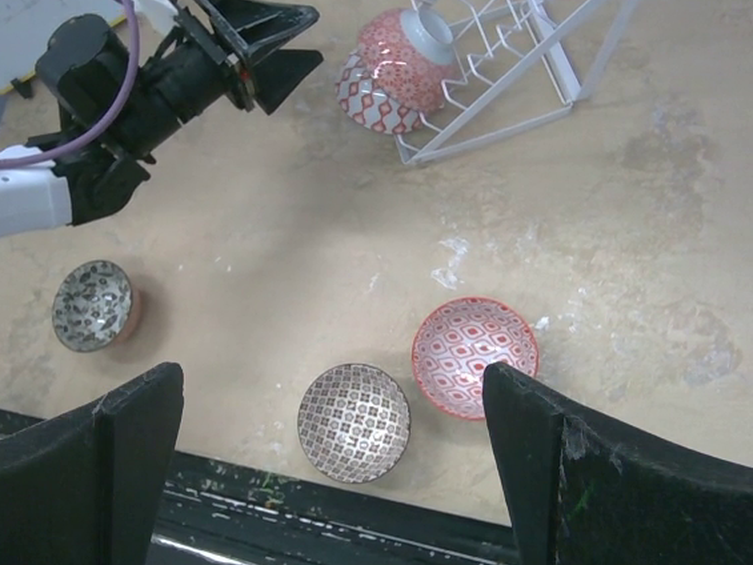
1. Question for the scene: gripper goes 100 millimeters ahead in its facing direction — is the bowl @ 355,409 still beyond it?
A) No
B) Yes
B
2. Before grasping the bowl @ 355,409, should you move the gripper right?
A) No
B) Yes
B
